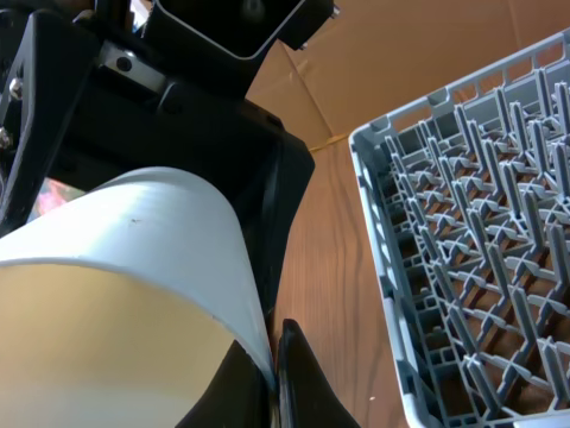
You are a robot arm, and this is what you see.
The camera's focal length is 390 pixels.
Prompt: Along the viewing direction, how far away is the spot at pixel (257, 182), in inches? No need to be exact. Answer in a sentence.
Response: Relative to the camera, the spot at pixel (257, 182) sits at a depth of 7 in.

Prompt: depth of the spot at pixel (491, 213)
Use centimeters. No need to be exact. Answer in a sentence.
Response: In camera coordinates, the spot at pixel (491, 213) has a depth of 51 cm.

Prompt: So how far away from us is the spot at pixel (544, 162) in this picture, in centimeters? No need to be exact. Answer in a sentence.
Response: The distance between the lens and the spot at pixel (544, 162) is 51 cm.

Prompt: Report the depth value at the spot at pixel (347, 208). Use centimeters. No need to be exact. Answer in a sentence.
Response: The range from the camera to the spot at pixel (347, 208) is 68 cm.

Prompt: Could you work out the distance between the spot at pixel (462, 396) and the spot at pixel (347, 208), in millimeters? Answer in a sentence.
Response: Measured point to point, the spot at pixel (462, 396) and the spot at pixel (347, 208) are 364 mm apart.

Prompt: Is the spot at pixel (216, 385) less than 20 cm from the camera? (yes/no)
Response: Yes

